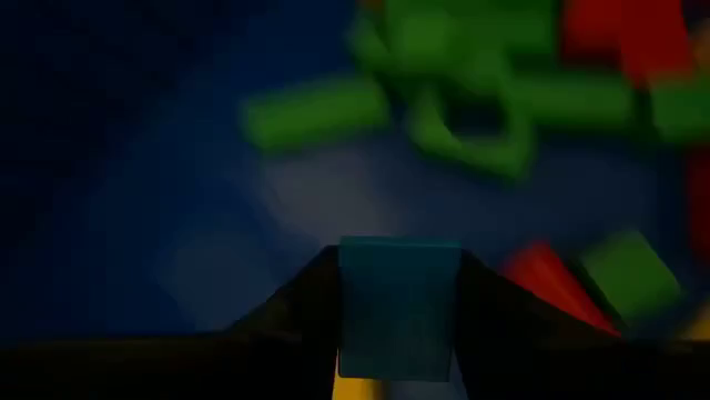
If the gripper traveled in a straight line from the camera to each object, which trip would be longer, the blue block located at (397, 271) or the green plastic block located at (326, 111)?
the green plastic block
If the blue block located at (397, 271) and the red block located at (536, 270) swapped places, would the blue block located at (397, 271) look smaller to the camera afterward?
yes
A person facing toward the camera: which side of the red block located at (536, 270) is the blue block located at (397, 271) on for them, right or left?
right
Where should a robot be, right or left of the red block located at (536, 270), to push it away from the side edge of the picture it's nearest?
right
